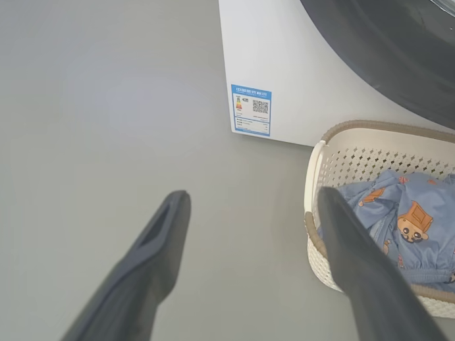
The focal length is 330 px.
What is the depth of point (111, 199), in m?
0.524
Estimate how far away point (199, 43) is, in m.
0.778
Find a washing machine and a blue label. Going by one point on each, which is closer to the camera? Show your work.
Washing machine: at (269, 42), depth ~ 42.5 cm
Blue label: at (250, 110), depth ~ 53.6 cm
Depths: 42.5 < 53.6
Answer: washing machine
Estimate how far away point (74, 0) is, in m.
0.887
